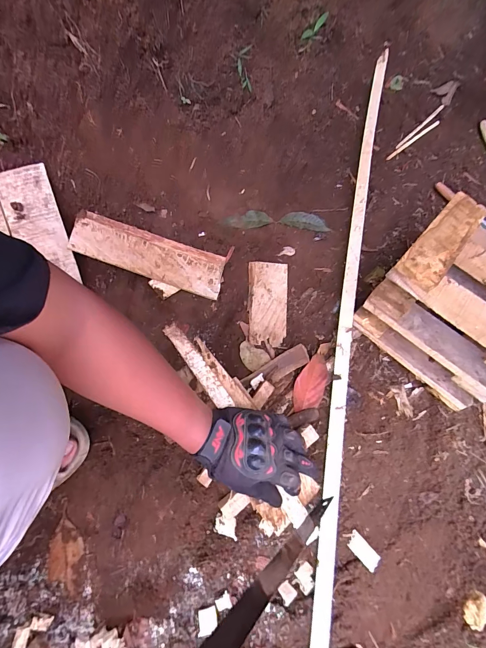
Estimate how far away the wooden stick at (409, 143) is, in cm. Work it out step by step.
Edges: (386, 159), (439, 121)
Physical span ≈ 16.1 cm
Span in the image = √((439 − 386)² + (159 − 121)²) = 65 px
Focal length ≈ 340 px
Distance from the camera = focal length × physical span / span in the image = 340 × 16.1 / 65 = 84.2 cm
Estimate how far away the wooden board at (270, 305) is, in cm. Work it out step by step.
Edges: (273, 262), (272, 348)
Physical span ≈ 16.5 cm
Span in the image = √((273 − 272)² + (348 − 262)²) = 86 px
Distance from the camera = focal length × physical span / span in the image = 340 × 16.5 / 86 = 65.2 cm
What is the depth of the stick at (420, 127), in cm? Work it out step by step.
Edges: (395, 149), (444, 105)
Physical span ≈ 16.3 cm
Span in the image = √((444 − 395)² + (149 − 105)²) = 66 px
Distance from the camera = focal length × physical span / span in the image = 340 × 16.3 / 66 = 84.0 cm
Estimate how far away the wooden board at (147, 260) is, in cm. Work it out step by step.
Edges: (72, 229), (221, 279)
Physical span ≈ 29.8 cm
Span in the image = √((221 − 72)² + (279 − 229)²) = 157 px
Distance from the camera = focal length × physical span / span in the image = 340 × 29.8 / 157 = 64.5 cm
